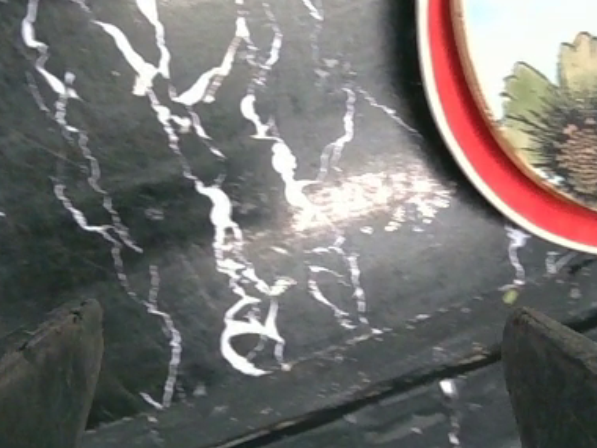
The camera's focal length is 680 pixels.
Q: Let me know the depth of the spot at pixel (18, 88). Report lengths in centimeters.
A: about 26.9 centimeters
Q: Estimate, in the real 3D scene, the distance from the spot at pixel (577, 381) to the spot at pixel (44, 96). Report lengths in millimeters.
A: about 232 millimeters
